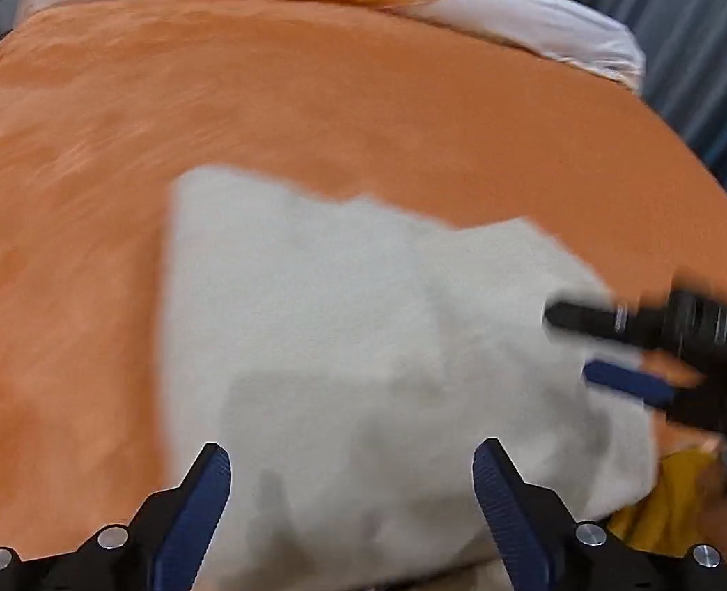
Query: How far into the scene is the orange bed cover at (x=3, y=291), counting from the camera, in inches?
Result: 9.4 in.
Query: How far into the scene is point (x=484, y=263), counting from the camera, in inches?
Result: 12.1 in.
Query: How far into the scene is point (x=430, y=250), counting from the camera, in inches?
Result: 12.2 in.
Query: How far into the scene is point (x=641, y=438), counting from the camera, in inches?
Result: 9.6 in.
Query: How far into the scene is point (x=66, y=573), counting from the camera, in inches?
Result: 2.2 in.
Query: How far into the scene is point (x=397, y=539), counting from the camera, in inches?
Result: 6.6 in.
